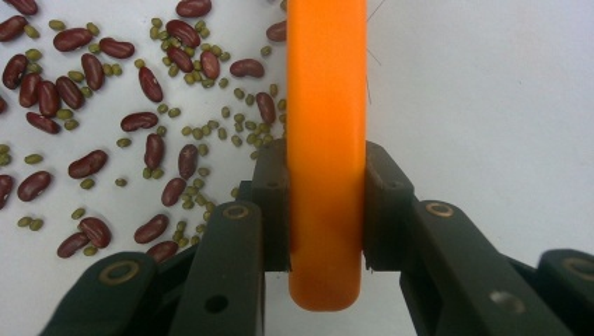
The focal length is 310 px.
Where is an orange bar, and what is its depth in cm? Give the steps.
Location: (327, 66)
Opposite edges: (287, 155), (364, 155)
Size in pixels = 364 − 287 = 77 px
True size ≈ 2.1 cm
Depth = focal length × true size ÷ size in pixels = 310 × 2.1 ÷ 77 = 8.5 cm
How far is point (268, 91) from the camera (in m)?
0.147
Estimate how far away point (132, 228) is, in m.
0.144
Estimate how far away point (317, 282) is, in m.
0.086
